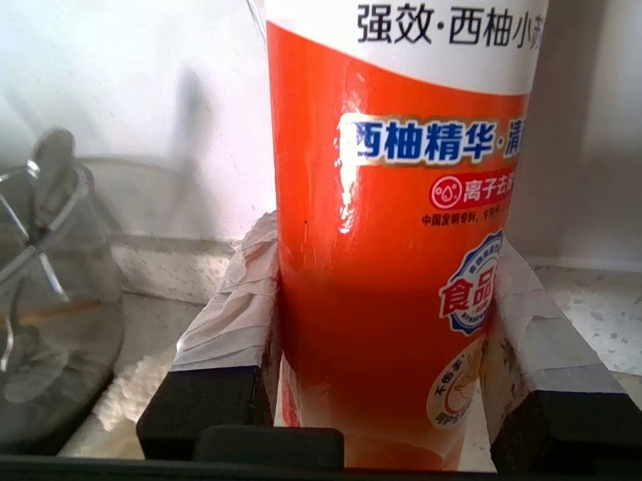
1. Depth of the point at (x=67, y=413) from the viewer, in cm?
22 cm
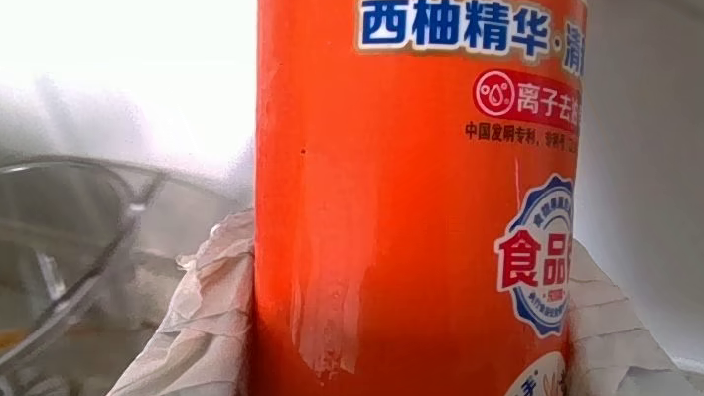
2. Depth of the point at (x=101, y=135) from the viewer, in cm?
29 cm
